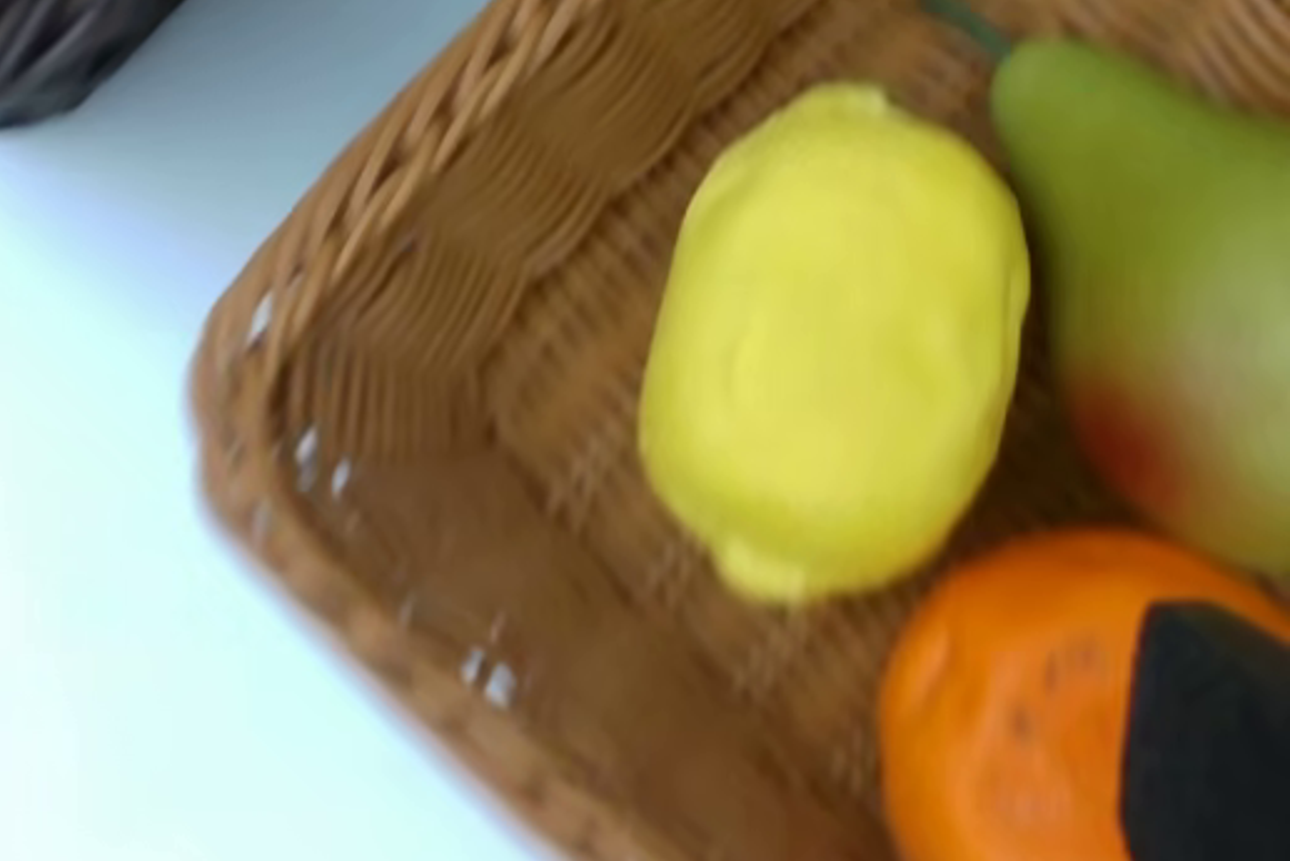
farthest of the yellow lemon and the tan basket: the tan basket
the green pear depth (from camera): 228 millimetres
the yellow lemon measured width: 54 millimetres
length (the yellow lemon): 81 millimetres
